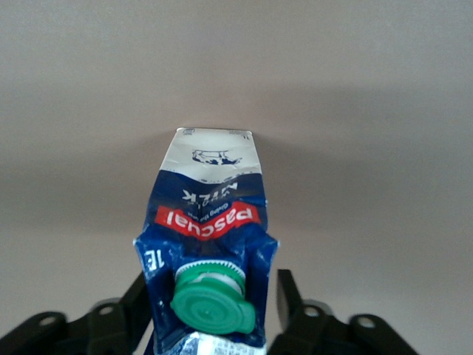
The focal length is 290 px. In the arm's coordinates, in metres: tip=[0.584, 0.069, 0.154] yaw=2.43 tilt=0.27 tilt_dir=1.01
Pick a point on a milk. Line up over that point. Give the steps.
Milk: at (210, 244)
Spot straight below the gripper: (219, 282)
Gap right in the picture ≈ -0.003 m
Gap up in the picture ≈ 0.043 m
Picture right, in the arm's axes = (cos(yaw), sin(yaw)) = (cos(2.43), sin(2.43)) = (-0.757, 0.653)
Picture up, in the arm's axes = (-sin(yaw), cos(yaw)) = (-0.653, -0.757)
Move = gap right × picture right + gap up × picture up = -0.003 × (-0.757, 0.653) + 0.043 × (-0.653, -0.757) = (-0.026, -0.035) m
Target = tip + move = (0.584, 0.069) + (-0.026, -0.035) = (0.558, 0.034) m
Distance to move = √((-0.026)² + (-0.035)²) = 0.044 m
Lined up before moving (within 0.02 m)? 0.044 ≥ 0.02, so no
